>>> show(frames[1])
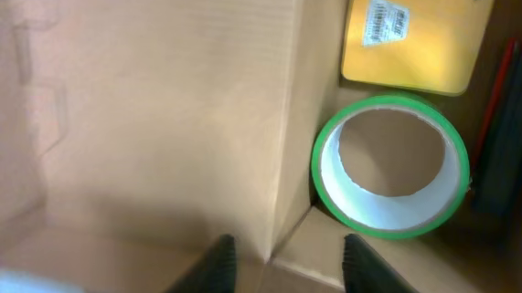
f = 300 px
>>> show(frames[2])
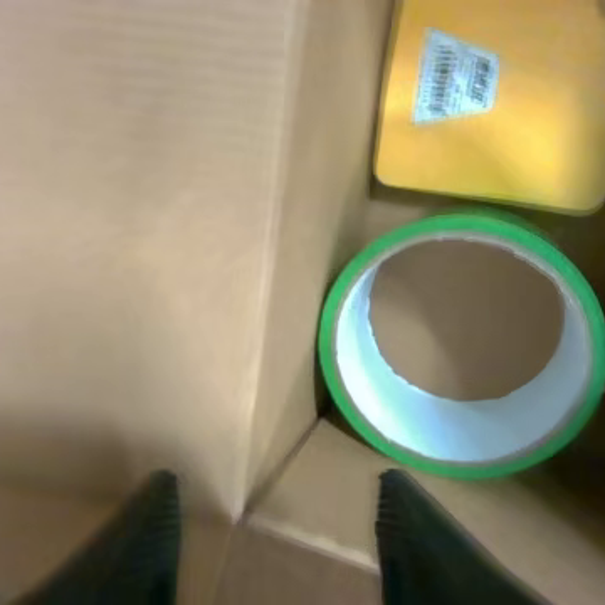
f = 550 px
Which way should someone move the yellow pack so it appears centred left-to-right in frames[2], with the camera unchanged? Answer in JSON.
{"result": "left"}

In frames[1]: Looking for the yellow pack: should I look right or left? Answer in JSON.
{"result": "right"}

